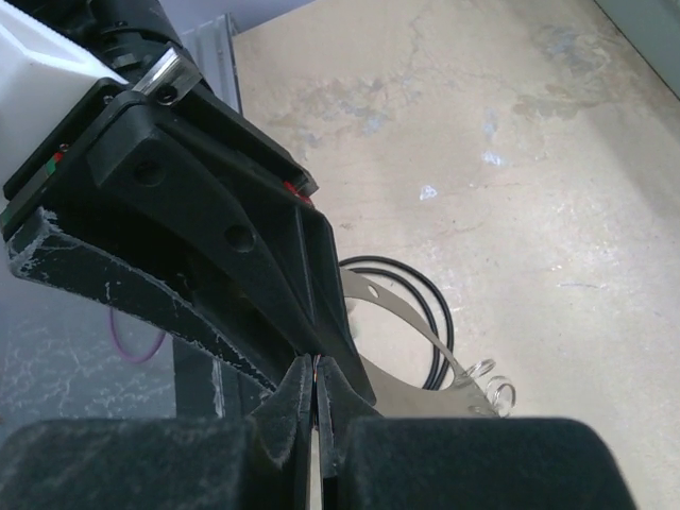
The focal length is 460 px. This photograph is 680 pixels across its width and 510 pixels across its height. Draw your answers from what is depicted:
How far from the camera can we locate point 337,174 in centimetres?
50.1

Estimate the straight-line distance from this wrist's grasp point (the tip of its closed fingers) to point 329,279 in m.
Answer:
0.044

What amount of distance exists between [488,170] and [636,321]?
18.3cm

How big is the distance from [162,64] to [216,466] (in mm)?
115

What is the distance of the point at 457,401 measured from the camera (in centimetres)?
37.4

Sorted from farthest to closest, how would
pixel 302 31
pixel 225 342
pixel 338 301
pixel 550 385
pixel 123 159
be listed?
pixel 302 31 → pixel 550 385 → pixel 338 301 → pixel 225 342 → pixel 123 159

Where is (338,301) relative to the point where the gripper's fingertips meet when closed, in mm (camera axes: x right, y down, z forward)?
(7, -10, 37)

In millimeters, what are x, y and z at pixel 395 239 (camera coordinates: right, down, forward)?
(54, -15, 453)

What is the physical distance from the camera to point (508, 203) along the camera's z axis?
436mm

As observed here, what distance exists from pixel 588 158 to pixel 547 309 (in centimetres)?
15.0

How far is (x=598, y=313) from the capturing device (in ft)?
1.243

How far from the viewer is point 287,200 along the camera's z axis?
0.171 m

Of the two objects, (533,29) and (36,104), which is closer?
(36,104)

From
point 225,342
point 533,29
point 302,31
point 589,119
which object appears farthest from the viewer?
point 302,31

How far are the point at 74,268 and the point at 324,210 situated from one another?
36.7 centimetres

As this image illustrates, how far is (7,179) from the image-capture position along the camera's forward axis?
4.95 inches

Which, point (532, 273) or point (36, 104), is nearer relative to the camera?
point (36, 104)

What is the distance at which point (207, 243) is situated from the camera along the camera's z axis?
13.6 centimetres

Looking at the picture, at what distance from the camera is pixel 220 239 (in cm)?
13.6

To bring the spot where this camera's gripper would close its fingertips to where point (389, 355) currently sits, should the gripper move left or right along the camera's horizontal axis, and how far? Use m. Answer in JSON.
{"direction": "right", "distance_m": 0.051}

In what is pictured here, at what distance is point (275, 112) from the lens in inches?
22.08

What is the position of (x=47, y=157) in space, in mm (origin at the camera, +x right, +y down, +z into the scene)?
(-81, -27, 124)

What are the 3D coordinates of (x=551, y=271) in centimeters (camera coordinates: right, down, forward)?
(18.1, 1.4, 40.2)

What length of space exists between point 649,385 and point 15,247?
40.7cm

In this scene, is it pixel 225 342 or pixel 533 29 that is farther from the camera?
pixel 533 29

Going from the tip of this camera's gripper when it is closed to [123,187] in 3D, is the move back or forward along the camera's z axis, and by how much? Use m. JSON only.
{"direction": "back", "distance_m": 0.031}

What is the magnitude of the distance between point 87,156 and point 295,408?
8.5 centimetres
